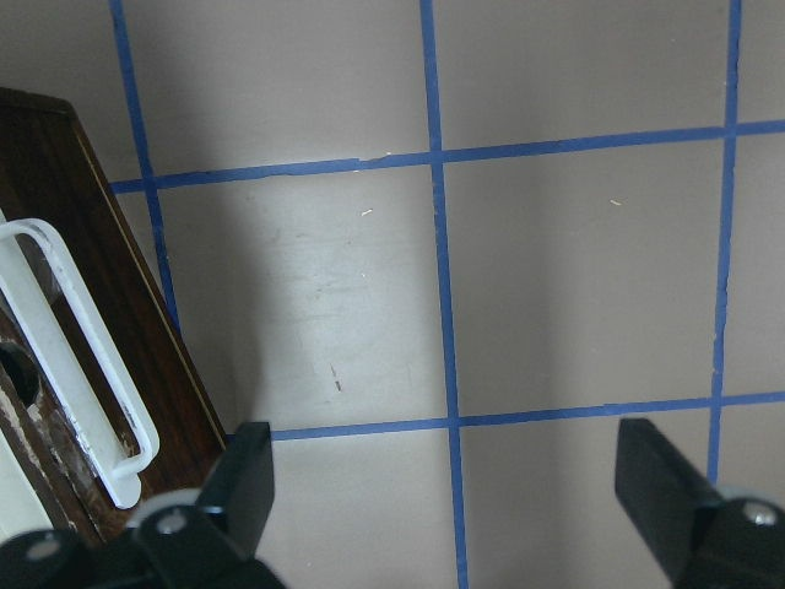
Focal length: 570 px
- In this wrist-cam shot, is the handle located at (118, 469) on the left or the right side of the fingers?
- left
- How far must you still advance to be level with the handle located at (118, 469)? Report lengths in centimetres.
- about 17.1 centimetres
